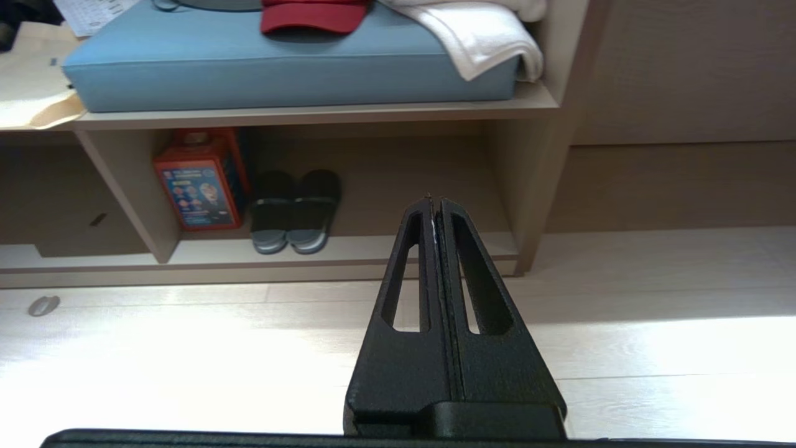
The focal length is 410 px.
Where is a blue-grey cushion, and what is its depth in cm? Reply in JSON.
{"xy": [189, 58], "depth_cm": 61.8}
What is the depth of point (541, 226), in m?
0.84
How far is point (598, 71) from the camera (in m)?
1.14
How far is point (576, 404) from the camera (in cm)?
73.5
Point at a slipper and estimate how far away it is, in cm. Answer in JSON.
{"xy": [313, 207], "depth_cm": 97.0}
